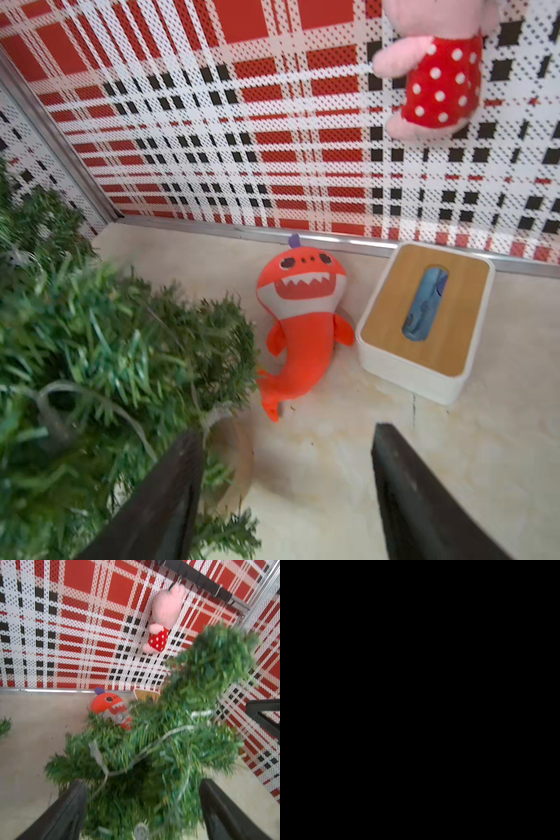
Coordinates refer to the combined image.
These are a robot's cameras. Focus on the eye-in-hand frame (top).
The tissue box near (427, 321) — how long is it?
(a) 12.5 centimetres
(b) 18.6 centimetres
b

